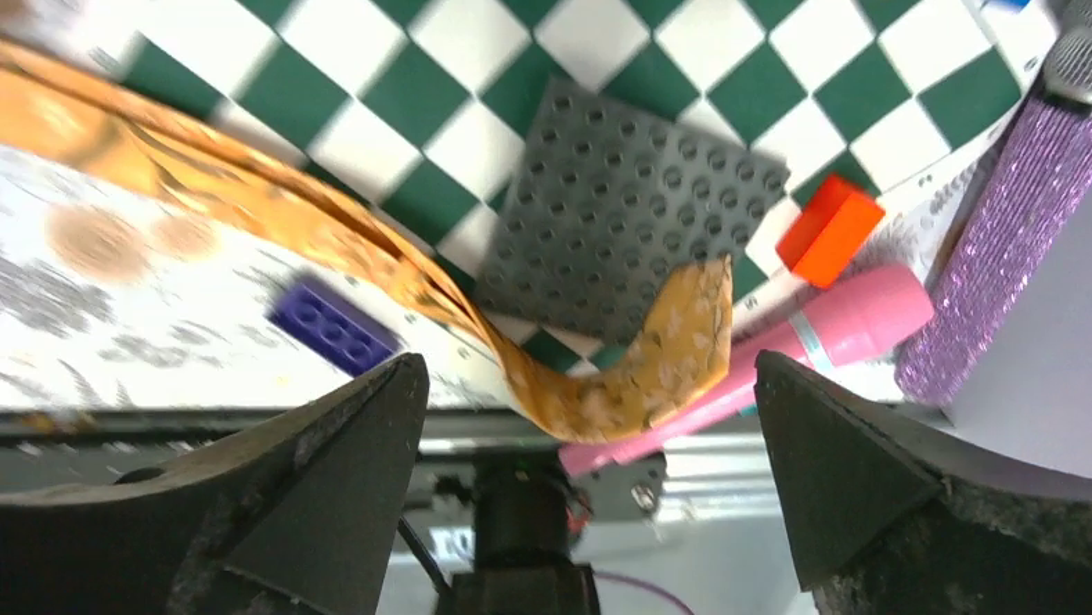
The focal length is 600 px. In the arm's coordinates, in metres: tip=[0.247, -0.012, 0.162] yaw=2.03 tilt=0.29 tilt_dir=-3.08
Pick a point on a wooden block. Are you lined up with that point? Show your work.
Wooden block: pixel (825, 237)
Where the gripper would land: (553, 140)
Offset right in the picture ≈ 0.136 m
Offset up in the picture ≈ -0.053 m
Picture right, in the arm's axes = (cos(yaw), sin(yaw)) = (cos(2.03), sin(2.03)) = (-0.443, 0.896)
Picture up, in the arm's axes = (-sin(yaw), cos(yaw)) = (-0.896, -0.443)
Move = offset right · picture right + offset up · picture up = 0.136 · (-0.443, 0.896) + (-0.053) · (-0.896, -0.443) = (-0.013, 0.145) m
Goal = tip + move = (0.247, -0.012) + (-0.013, 0.145) = (0.234, 0.133) m
Length of the move = √((-0.013)² + 0.145²) = 0.146 m
Lined up (within 0.02 m)? 0.146 ≥ 0.02, so no
